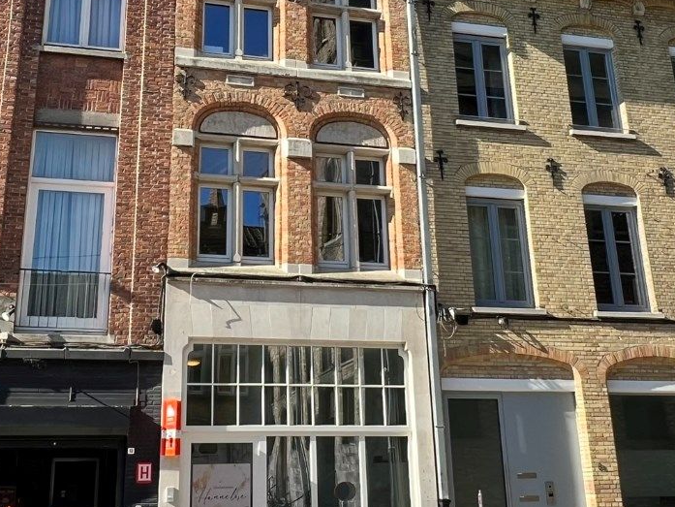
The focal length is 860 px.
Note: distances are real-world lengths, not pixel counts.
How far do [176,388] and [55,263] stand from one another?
2.41 meters

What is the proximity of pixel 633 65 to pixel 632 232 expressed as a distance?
3.15 metres

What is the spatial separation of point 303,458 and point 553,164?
6.31 m

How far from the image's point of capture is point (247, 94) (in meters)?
13.1

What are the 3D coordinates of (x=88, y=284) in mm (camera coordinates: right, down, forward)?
(-3447, 418, 11829)

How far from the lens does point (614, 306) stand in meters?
14.3

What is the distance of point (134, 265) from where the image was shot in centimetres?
1193

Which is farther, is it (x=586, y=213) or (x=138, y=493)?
(x=586, y=213)

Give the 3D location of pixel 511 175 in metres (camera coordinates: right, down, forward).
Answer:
(2.85, -1.29, 14.17)

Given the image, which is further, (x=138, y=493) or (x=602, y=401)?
(x=602, y=401)

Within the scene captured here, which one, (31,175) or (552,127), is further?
(552,127)

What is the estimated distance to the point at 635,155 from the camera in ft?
49.0

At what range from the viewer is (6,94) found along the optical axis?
1184cm

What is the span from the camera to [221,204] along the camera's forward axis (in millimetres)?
12813

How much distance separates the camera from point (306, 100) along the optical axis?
13377mm

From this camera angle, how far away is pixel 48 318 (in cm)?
1158

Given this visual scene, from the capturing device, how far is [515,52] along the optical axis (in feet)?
48.9

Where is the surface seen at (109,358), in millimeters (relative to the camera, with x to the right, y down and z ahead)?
(-3006, 1360, 11396)

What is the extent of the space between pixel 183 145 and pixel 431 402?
5184 millimetres

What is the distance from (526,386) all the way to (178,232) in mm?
5712

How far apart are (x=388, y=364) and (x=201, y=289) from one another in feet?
9.79
